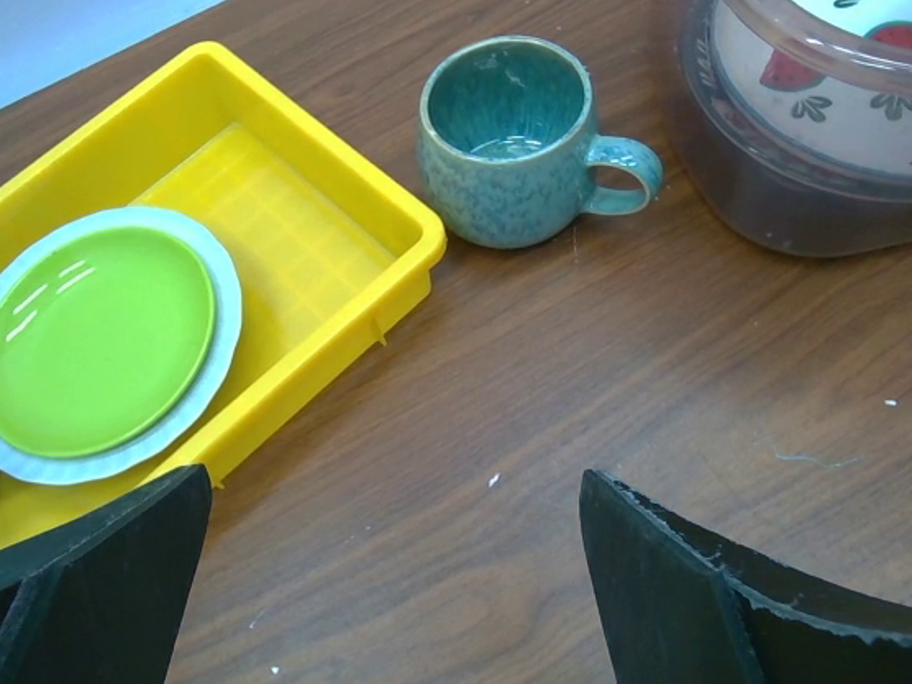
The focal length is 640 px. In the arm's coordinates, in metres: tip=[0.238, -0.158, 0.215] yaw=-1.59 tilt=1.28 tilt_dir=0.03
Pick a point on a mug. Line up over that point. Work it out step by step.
Mug: pixel (494, 123)
Spot straight below the gripper: (471, 587)
Offset right in the image ≈ 0.027 m
Offset up in the image ≈ 0.284 m
Image right, in the arm's axes = (cos(yaw), sin(yaw)) = (cos(-1.59), sin(-1.59)) = (-0.019, -1.000)
Image up, in the arm's axes = (-sin(yaw), cos(yaw)) = (1.000, -0.019)
Move = offset right × image right + offset up × image up = 0.027 × (-0.019, -1.000) + 0.284 × (1.000, -0.019) = (0.283, -0.032) m
Goal = tip + move = (0.238, -0.158) + (0.283, -0.032) = (0.521, -0.190) m
Length of the move = √(0.283² + (-0.032)²) = 0.285 m
Lined up to begin with (within 0.02 m)? 0.285 ≥ 0.02, so no
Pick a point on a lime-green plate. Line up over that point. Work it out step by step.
Lime-green plate: pixel (94, 345)
Spot straight below the gripper: (471, 587)
Offset right in the image ≈ -0.217 m
Offset up in the image ≈ 0.137 m
Image right, in the arm's axes = (cos(yaw), sin(yaw)) = (cos(-1.59), sin(-1.59)) = (-0.019, -1.000)
Image up, in the arm's axes = (-sin(yaw), cos(yaw)) = (1.000, -0.019)
Move = offset right × image right + offset up × image up = -0.217 × (-0.019, -1.000) + 0.137 × (1.000, -0.019) = (0.141, 0.214) m
Goal = tip + move = (0.238, -0.158) + (0.141, 0.214) = (0.379, 0.056) m
Length of the move = √(0.141² + 0.214²) = 0.256 m
Lined up to begin with (within 0.02 m)? 0.256 ≥ 0.02, so no
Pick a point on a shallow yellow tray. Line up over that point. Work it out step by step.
Shallow yellow tray: pixel (335, 246)
Spot straight below the gripper: (471, 587)
Offset right in the image ≈ -0.082 m
Offset up in the image ≈ 0.215 m
Image right, in the arm's axes = (cos(yaw), sin(yaw)) = (cos(-1.59), sin(-1.59)) = (-0.019, -1.000)
Image up, in the arm's axes = (-sin(yaw), cos(yaw)) = (1.000, -0.019)
Move = offset right × image right + offset up × image up = -0.082 × (-0.019, -1.000) + 0.215 × (1.000, -0.019) = (0.217, 0.078) m
Goal = tip + move = (0.238, -0.158) + (0.217, 0.078) = (0.455, -0.080) m
Length of the move = √(0.217² + 0.078²) = 0.231 m
Lined up to begin with (within 0.02 m)? 0.231 ≥ 0.02, so no
